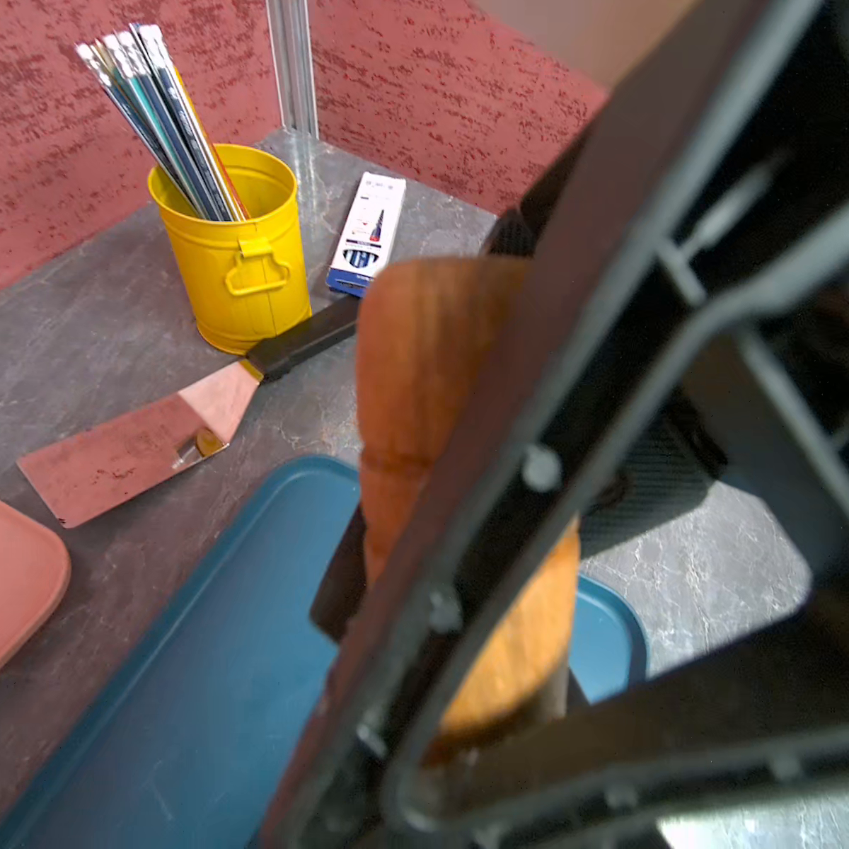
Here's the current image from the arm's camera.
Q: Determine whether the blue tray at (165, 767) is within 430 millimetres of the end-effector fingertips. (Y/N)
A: Y
